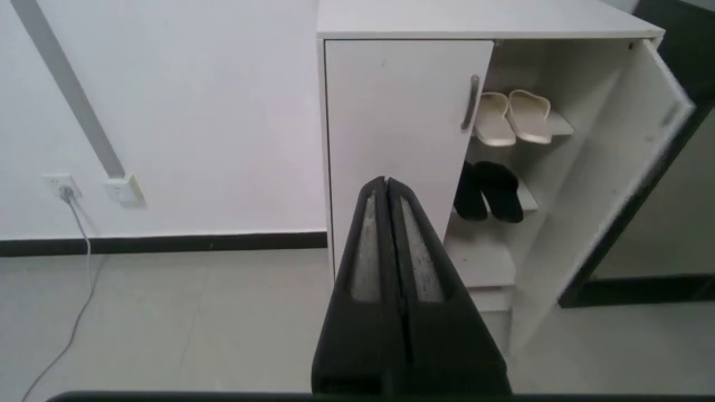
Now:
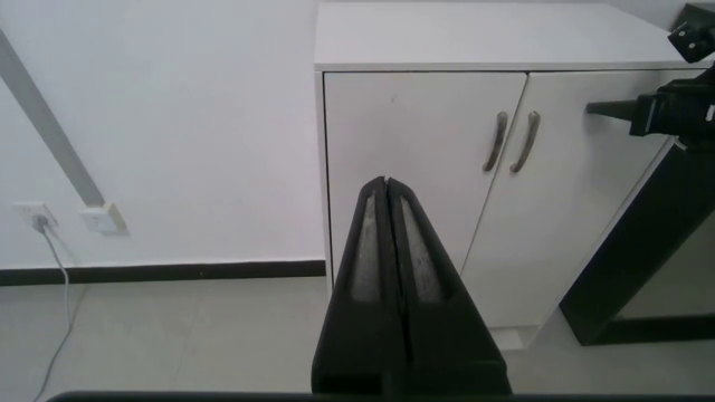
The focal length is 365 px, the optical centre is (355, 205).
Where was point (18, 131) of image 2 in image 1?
[52, 106]
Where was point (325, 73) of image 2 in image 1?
[326, 40]
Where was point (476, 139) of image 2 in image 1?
[453, 99]
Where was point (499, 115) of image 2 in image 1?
[472, 78]
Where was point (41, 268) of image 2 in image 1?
[67, 238]
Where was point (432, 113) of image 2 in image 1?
[415, 76]
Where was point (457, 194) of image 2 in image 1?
[440, 152]
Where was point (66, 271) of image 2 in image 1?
[89, 242]
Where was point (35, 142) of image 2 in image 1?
[66, 116]
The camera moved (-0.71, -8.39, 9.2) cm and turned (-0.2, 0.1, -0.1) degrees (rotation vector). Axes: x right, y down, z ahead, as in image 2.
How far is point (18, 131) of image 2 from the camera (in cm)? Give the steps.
Same point in image 1: (52, 106)
Lens distortion: small
Without the rotation = (52, 106) rotated by (0.2, -0.1, 0.1) degrees = (51, 104)
Disparity in x = 51 - 18 = 33 px
Pixels from centre = 51 - 355 = -304 px
Depth = (focal length · move right - pixels from centre · move ahead) / disparity = (365 · (-0.71) - (-304) · 9.2) / 33 = (-259.15 - (-2796.8)) / 33 = 2537.65 / 33 = 76.9 cm
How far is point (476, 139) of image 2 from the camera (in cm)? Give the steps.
Same point in image 1: (453, 99)
Lens distortion: small
Without the rotation = (453, 99) rotated by (0.2, -0.1, 0.1) degrees = (453, 98)
Disparity in y = 98 - 139 = -41 px
Pixels from centre = 98 - 205 = -107 px
Depth = (focal length · move down - pixels from centre · move ahead) / disparity = (365 · (-8.39) - (-107) · 9.2) / (-41) = (-3062.35 - (-984.4)) / (-41) = -2077.95 / (-41) = 50.7 cm
